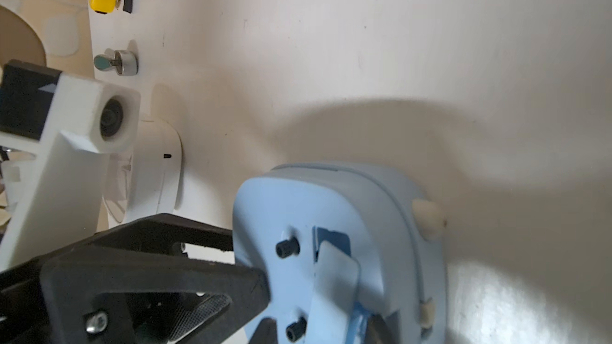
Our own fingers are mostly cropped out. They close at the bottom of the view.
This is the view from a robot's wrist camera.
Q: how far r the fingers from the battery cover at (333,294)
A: ~0.5 in
